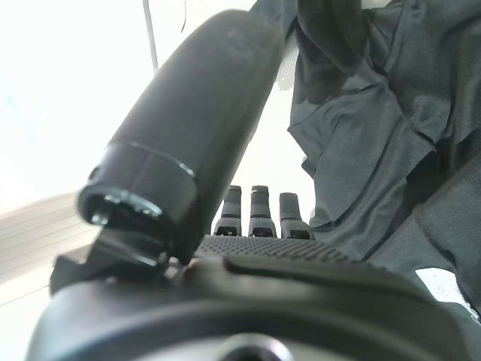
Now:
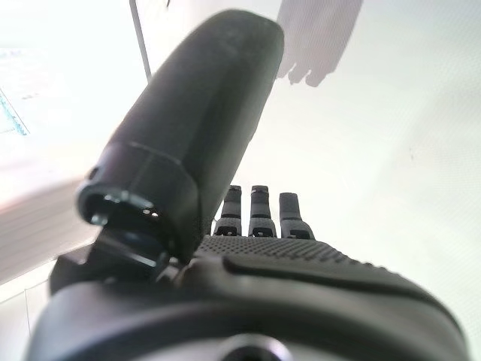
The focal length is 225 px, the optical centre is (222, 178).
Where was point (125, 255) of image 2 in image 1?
on the gripper
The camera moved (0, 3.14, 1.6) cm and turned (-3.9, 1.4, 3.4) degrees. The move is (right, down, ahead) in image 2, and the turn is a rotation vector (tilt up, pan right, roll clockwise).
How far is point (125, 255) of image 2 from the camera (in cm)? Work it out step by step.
Match in image 1: it moves with the camera, so can't triangulate
Depth by eye: about 4.4 cm
